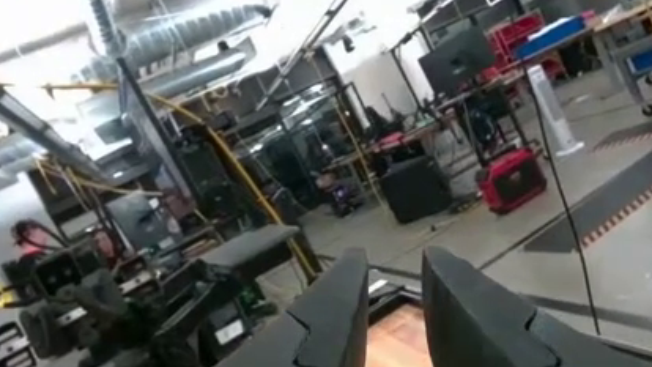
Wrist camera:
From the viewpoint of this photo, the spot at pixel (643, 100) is 4.00 m away.
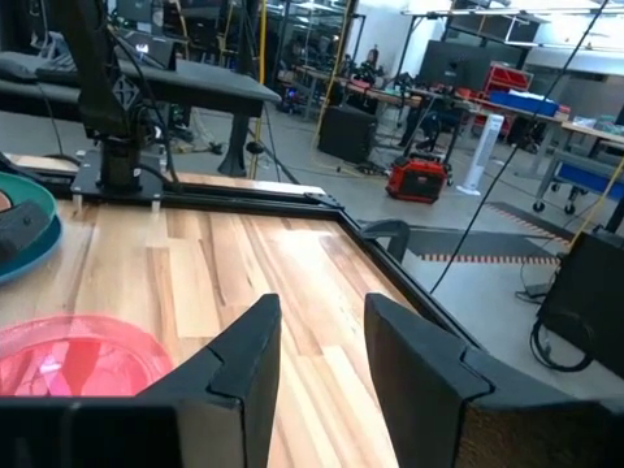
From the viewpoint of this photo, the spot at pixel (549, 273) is 2.91 m away.
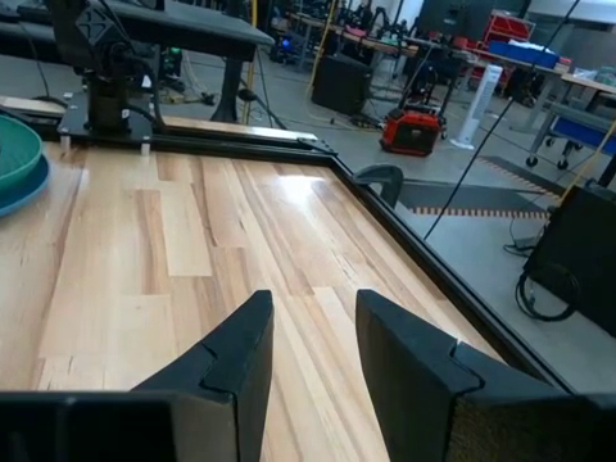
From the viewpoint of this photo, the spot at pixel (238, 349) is 0.07 m away.
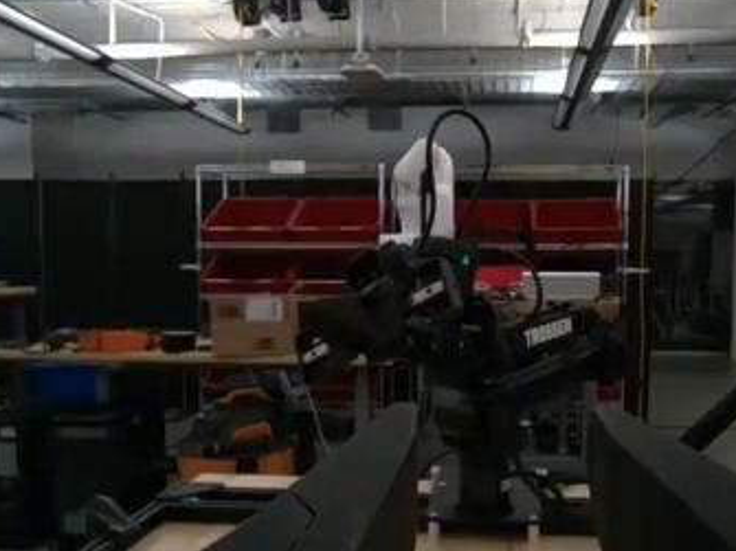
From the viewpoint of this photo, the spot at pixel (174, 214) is 3.91 m away.
